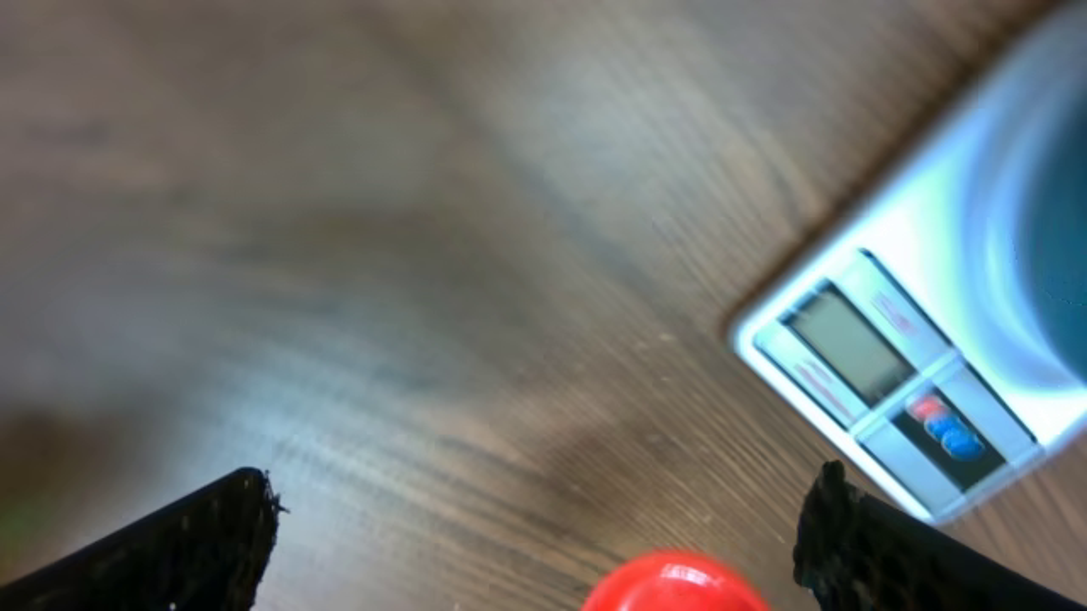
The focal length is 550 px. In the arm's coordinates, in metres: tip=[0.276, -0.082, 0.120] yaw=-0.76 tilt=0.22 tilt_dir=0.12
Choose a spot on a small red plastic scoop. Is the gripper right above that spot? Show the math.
Small red plastic scoop: at (670, 579)
Where the gripper would land: (497, 299)
Offset right in the picture ≈ 0.046 m
Offset up in the picture ≈ -0.066 m
Picture right, in the arm's axes = (cos(yaw), sin(yaw)) = (cos(-0.76), sin(-0.76)) = (0.725, -0.689)
Picture up, in the arm's axes = (-sin(yaw), cos(yaw)) = (0.689, 0.725)
Move = offset right × picture right + offset up × picture up = 0.046 × (0.725, -0.689) + (-0.066) × (0.689, 0.725) = (-0.012, -0.080) m
Goal = tip + move = (0.276, -0.082) + (-0.012, -0.080) = (0.264, -0.162) m
Length of the move = √((-0.012)² + (-0.080)²) = 0.081 m
Lined up (within 0.02 m)? 0.081 ≥ 0.02, so no
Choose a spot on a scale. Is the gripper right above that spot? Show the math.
Scale: at (914, 333)
Where the gripper would land: (497, 299)
Offset right in the picture ≈ 0.167 m
Offset up in the picture ≈ -0.013 m
Picture right, in the arm's axes = (cos(yaw), sin(yaw)) = (cos(-0.76), sin(-0.76)) = (0.725, -0.689)
Picture up, in the arm's axes = (-sin(yaw), cos(yaw)) = (0.689, 0.725)
Move = offset right × picture right + offset up × picture up = 0.167 × (0.725, -0.689) + (-0.013) × (0.689, 0.725) = (0.112, -0.124) m
Goal = tip + move = (0.276, -0.082) + (0.112, -0.124) = (0.388, -0.206) m
Length of the move = √(0.112² + (-0.124)²) = 0.167 m
Lined up (within 0.02 m)? 0.167 ≥ 0.02, so no
